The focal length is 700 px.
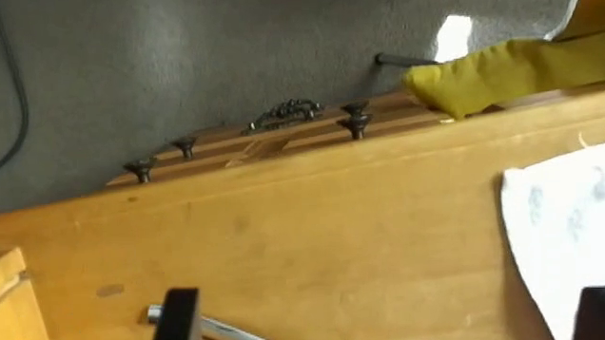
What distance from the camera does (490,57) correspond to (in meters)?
0.773

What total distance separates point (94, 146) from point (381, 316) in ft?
3.134

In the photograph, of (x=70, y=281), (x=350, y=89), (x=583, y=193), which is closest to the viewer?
(x=583, y=193)

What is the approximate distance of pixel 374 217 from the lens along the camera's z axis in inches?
18.63

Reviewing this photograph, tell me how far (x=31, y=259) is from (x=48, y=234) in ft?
0.081

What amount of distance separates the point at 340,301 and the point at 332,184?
0.270 ft

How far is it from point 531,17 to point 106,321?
97.2 centimetres

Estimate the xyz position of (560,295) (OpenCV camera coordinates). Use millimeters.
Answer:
(169, 83, 465)

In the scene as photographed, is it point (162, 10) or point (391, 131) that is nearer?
point (391, 131)

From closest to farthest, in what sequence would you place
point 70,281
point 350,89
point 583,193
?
point 583,193 → point 70,281 → point 350,89

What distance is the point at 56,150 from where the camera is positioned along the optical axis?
4.321 ft

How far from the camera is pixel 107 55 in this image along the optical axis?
128.2cm

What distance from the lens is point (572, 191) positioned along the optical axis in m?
0.456

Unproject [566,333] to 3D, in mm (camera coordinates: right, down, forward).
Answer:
(174, 109, 467)

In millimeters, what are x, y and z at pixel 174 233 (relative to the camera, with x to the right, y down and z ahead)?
(-91, 45, 489)

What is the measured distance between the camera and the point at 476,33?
1.238 metres

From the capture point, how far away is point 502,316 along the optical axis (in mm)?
472

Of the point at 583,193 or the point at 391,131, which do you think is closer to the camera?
the point at 583,193

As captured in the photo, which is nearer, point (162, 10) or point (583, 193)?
point (583, 193)

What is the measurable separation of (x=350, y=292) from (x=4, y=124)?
1047 millimetres

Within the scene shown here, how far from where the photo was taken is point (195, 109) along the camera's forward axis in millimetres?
1286

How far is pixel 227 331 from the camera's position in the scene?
0.489 meters

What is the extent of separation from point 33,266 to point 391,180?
268 millimetres
